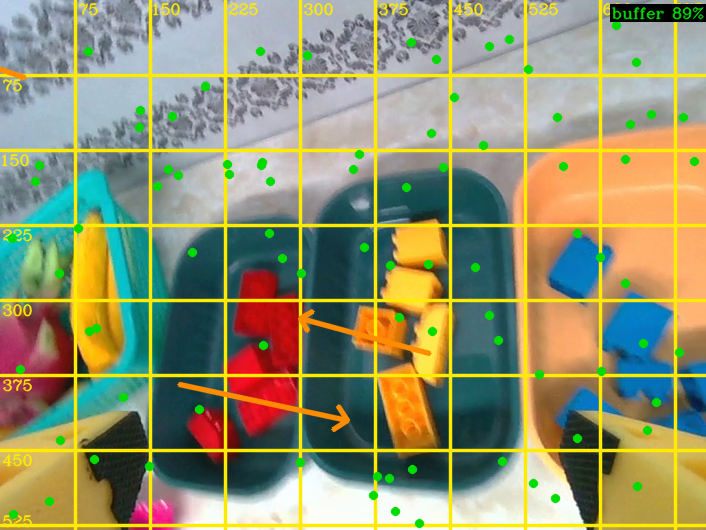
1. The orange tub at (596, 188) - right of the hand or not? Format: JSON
{"result": true}
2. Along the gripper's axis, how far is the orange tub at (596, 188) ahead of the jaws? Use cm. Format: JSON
{"result_cm": 28.0}
